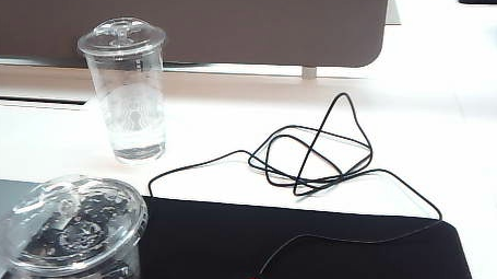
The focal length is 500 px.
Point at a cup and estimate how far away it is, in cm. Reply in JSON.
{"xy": [120, 50], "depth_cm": 50.6}
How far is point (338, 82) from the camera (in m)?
0.743
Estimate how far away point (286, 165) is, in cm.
55.9
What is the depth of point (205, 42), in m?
0.773
